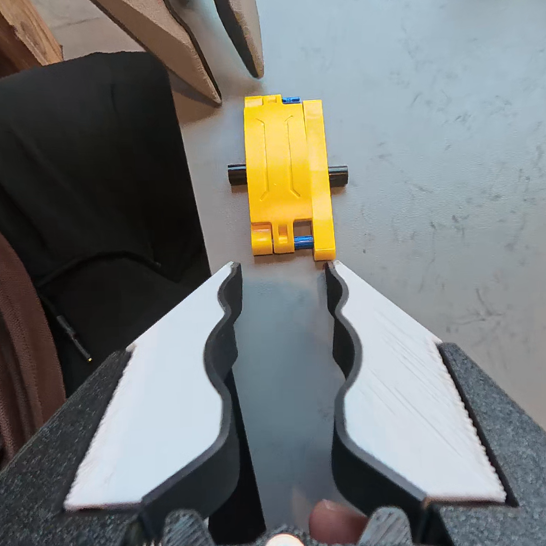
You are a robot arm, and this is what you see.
depth of the spot at (6, 361): 22.1 cm
depth of the spot at (216, 49): 19.4 cm
depth of the spot at (189, 159): 17.6 cm
depth of the spot at (390, 232): 15.9 cm
